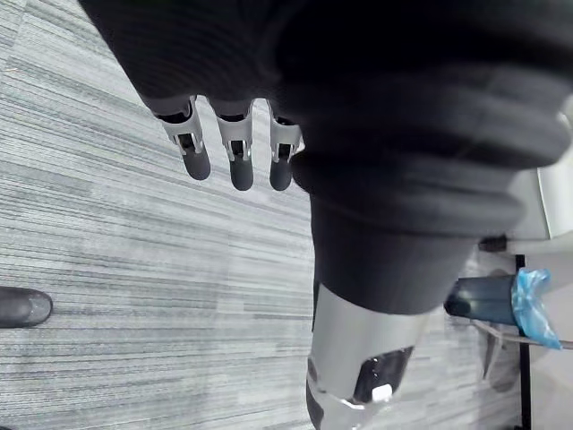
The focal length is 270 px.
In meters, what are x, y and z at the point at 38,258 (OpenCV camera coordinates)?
(-0.439, 0.063, 0.462)

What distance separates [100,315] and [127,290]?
5.9 centimetres

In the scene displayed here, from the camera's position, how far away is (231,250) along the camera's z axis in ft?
2.195

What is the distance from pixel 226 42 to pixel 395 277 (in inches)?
2.69

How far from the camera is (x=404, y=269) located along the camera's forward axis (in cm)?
6.5

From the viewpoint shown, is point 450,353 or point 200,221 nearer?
point 200,221

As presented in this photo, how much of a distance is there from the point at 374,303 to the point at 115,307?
1.957 ft

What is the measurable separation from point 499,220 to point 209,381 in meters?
0.696

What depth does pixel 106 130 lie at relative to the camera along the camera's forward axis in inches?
21.15

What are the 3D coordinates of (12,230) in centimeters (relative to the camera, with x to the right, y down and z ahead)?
(-46.8, 1.5, 44.4)

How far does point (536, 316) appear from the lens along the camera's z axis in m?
1.045

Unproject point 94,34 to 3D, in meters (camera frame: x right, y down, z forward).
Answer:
(-0.401, -0.377, 0.540)

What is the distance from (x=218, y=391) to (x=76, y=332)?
0.320m

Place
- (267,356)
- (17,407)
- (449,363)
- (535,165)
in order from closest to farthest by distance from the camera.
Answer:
1. (535,165)
2. (17,407)
3. (267,356)
4. (449,363)

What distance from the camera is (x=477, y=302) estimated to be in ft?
3.912

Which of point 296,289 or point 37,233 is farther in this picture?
point 296,289

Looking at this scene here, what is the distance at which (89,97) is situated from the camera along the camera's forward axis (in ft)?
1.727

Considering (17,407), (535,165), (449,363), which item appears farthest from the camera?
(449,363)

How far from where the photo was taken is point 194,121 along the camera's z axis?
131 mm

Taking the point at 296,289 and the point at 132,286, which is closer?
the point at 132,286

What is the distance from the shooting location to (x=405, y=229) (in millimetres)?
61

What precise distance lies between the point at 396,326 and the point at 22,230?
61.6cm

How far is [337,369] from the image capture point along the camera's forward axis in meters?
0.080
